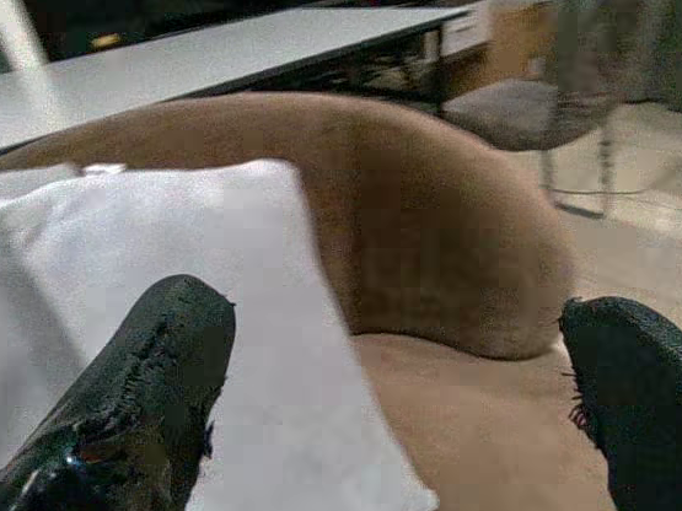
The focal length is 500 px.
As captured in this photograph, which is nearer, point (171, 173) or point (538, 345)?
point (171, 173)

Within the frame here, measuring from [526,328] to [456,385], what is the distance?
11.5cm

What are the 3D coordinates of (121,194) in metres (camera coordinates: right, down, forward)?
(-0.177, -0.049, 0.411)

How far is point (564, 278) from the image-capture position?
0.611 m

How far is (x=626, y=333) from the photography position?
0.080 m

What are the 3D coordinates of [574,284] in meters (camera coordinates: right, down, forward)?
(0.298, 0.037, 0.626)

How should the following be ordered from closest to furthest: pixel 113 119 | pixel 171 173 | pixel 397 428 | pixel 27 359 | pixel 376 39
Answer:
pixel 27 359 → pixel 171 173 → pixel 397 428 → pixel 113 119 → pixel 376 39

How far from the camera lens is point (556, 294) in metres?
0.612

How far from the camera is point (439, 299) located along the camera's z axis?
26.48 inches

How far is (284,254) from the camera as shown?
1.526 feet

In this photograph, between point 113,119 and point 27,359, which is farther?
point 113,119

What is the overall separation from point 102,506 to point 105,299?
347 mm

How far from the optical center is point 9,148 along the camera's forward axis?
688mm

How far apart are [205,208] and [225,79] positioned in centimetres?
52.1

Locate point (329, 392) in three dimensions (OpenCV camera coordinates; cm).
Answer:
(-1.0, 12.2, 44.4)

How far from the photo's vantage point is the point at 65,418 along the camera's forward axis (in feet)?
0.201

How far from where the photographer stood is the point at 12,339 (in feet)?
1.181

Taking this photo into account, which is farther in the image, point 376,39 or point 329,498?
point 376,39

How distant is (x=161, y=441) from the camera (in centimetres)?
6.9

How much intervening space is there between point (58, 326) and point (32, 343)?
2.0 centimetres

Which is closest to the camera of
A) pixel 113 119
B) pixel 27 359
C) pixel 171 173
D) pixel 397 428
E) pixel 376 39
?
pixel 27 359

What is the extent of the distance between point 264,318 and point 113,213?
0.147m

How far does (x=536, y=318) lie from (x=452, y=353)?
12.7cm
